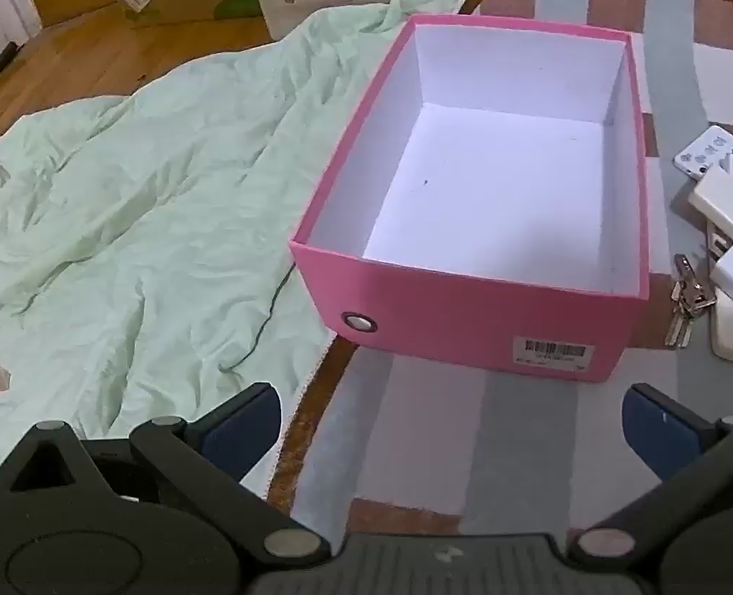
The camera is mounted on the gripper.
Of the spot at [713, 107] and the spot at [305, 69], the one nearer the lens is the spot at [713, 107].
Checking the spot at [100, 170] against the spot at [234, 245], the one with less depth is the spot at [234, 245].
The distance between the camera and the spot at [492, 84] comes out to 47.3 cm.
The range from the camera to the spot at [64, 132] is 62.9 cm.
